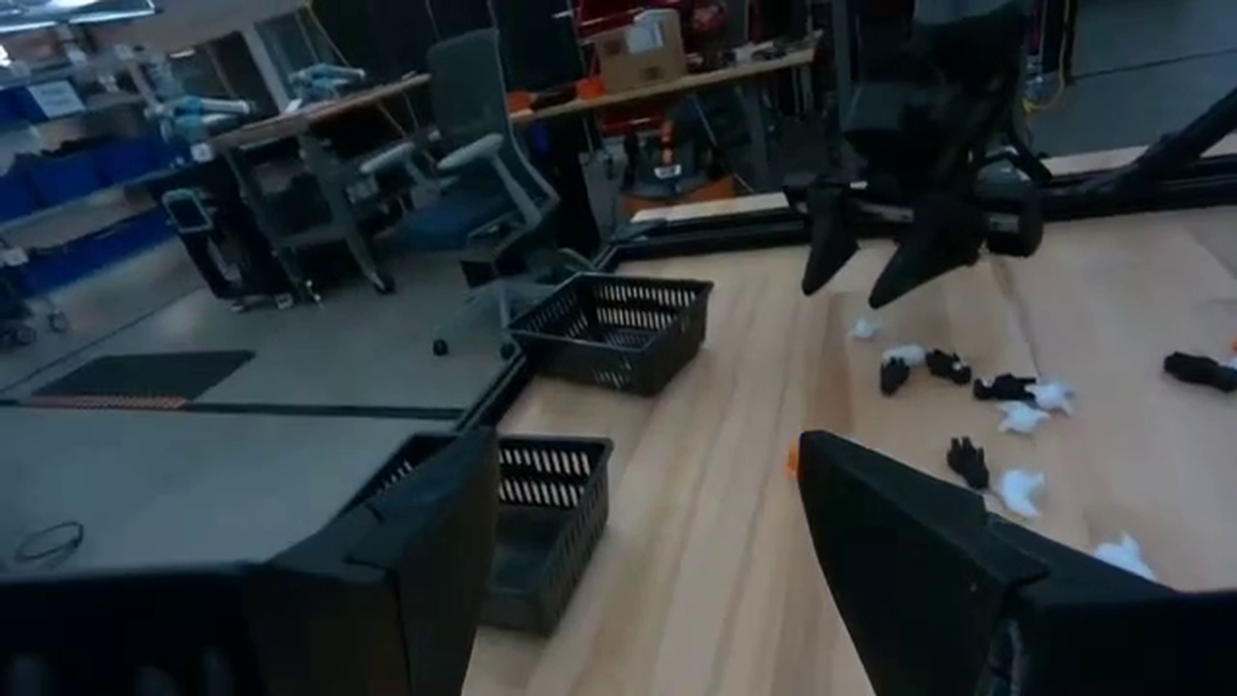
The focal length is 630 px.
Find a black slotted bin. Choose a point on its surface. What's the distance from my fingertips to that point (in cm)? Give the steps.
Where the fingertips would meet: pixel (680, 463), depth ≈ 11.0 cm
Black slotted bin: pixel (586, 348), depth ≈ 49.1 cm
Forward = object depth − fingertip depth = 49.1 − 11.0 = 38.1 cm
Right of the fingertips ≈ -3.8 cm
Down from the fingertips ≈ -2.3 cm
Distance = √(forward² + right² + down²) = √(38.1² + (-3.8)² + (-2.3)²) = 38.4 cm
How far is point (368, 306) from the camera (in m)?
3.443
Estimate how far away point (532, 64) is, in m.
3.522
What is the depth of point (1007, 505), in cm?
32.1
